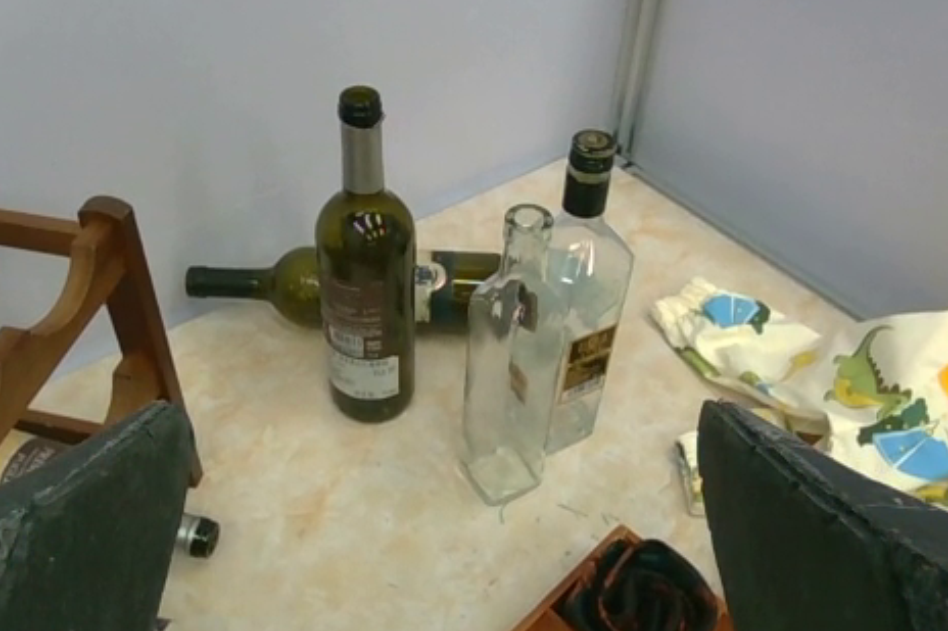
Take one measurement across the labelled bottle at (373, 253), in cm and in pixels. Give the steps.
Real span ≈ 7.0 cm
Edge pixels: (318, 257), (414, 251)
Span in the image = √((414 - 318)² + (257 - 251)²) = 96 px
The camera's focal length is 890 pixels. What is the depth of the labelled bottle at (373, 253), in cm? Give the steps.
Distance from the camera = focal length × real span / span in the image = 890 × 7.0 / 96 = 64.9 cm
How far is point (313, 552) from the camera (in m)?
0.659
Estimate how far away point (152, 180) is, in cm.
75.3
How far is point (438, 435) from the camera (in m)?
0.743
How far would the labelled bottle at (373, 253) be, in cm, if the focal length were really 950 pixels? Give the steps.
Distance from the camera = focal length × real span / span in the image = 950 × 7.0 / 96 = 69.3 cm
